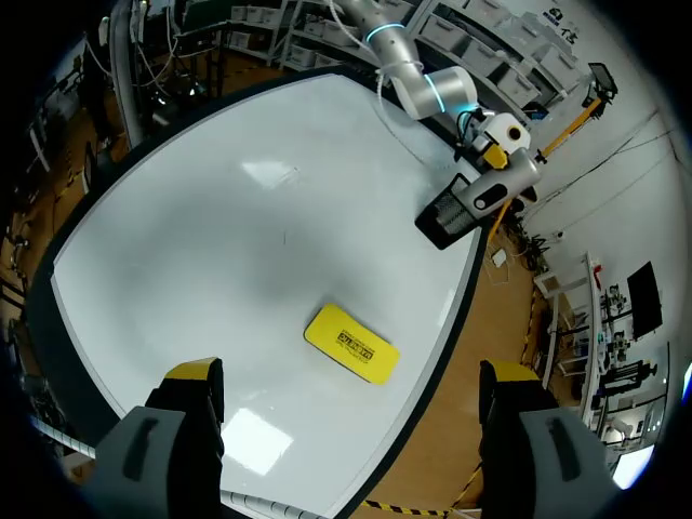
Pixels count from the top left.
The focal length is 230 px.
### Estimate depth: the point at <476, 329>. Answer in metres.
Looks like 1.351 m.

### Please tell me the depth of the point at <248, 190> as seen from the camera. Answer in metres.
0.291 m, roughly.

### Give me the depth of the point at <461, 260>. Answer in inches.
The camera is 15.2 in from the point at <461, 260>.

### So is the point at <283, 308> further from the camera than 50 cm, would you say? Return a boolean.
False

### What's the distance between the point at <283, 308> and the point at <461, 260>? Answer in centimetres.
I get 31.6 cm.

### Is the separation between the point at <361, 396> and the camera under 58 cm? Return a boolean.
True

